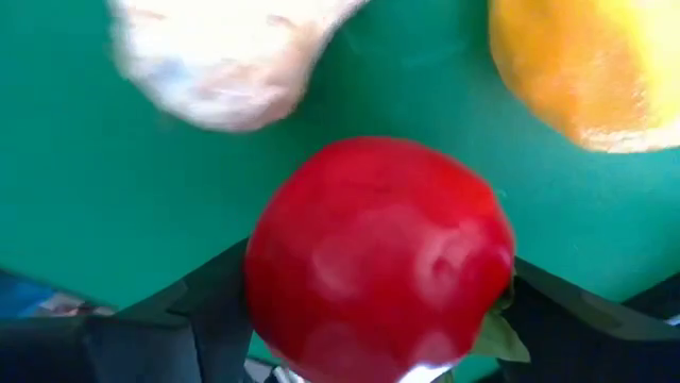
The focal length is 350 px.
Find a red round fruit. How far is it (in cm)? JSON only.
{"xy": [379, 253], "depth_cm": 7.1}
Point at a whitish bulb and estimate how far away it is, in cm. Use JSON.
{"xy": [218, 57], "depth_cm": 6.9}
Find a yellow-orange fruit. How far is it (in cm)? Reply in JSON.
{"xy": [584, 64], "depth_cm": 6.9}
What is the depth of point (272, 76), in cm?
7.5
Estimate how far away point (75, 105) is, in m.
0.11
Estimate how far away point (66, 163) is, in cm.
12.7
